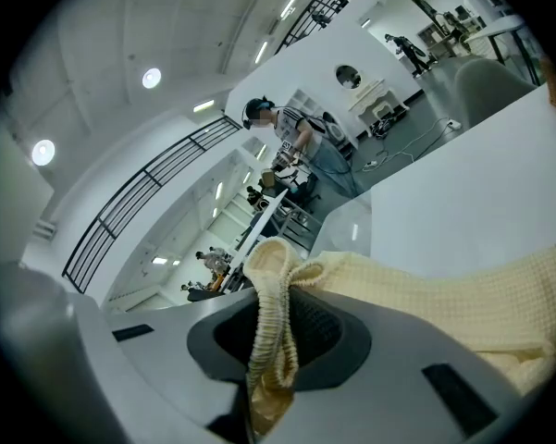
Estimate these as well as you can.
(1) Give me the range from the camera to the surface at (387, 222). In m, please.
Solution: The range from the camera to the surface at (387, 222) is 0.264 m.
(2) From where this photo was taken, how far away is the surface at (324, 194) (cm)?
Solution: In camera coordinates, the surface at (324, 194) has a depth of 262.5 cm.
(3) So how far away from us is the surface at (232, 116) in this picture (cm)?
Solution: The z-distance from the camera to the surface at (232, 116) is 378.5 cm.
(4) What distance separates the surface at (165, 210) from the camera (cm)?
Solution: Measured from the camera, the surface at (165, 210) is 248.9 cm away.
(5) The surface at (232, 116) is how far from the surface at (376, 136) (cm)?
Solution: A string stretched from the surface at (376, 136) to the surface at (232, 116) would measure 419.1 cm.
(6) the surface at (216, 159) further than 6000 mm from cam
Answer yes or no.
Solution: no
